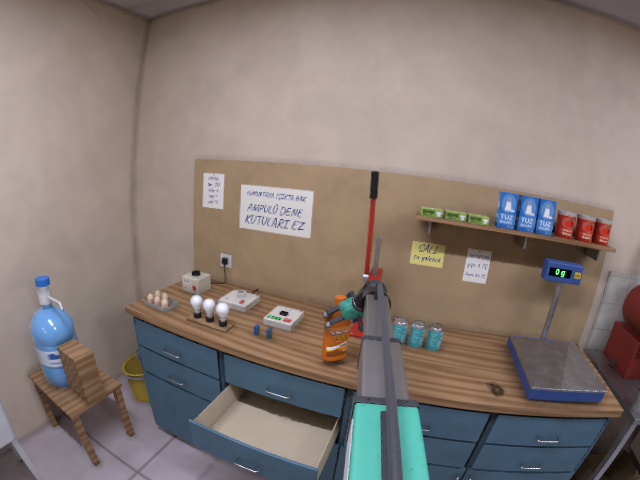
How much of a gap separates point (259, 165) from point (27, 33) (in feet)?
5.130

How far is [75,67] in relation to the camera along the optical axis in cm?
134.1

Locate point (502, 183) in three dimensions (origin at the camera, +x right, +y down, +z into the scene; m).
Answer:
(0.839, -0.260, 1.326)

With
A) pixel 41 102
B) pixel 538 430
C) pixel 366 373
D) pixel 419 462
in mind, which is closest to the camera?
pixel 419 462

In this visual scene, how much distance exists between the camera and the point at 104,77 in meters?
1.566

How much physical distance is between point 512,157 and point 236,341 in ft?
4.804

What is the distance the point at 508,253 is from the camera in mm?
1362

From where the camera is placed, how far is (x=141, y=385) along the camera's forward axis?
5.872 feet

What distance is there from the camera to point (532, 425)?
0.910 m

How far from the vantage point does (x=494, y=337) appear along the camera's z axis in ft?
4.661

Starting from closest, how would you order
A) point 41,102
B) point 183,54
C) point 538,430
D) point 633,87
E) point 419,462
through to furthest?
point 419,462 < point 538,430 < point 633,87 < point 41,102 < point 183,54

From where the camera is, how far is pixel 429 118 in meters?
1.376

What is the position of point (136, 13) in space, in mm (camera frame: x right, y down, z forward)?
(-1255, -1550, 1607)

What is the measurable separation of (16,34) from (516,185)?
2618 millimetres

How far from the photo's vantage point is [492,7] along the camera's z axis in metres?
1.146

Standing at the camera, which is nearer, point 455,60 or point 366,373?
point 366,373

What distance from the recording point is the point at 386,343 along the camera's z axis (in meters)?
0.529

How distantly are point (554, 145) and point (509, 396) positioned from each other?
1116 millimetres

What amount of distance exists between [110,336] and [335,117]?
208.9cm

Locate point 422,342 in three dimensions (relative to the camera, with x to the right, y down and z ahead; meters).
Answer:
(0.447, 0.447, 1.329)

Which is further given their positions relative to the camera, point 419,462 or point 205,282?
point 205,282

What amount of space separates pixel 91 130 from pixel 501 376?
2.512 m

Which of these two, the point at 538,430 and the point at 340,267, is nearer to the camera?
the point at 538,430
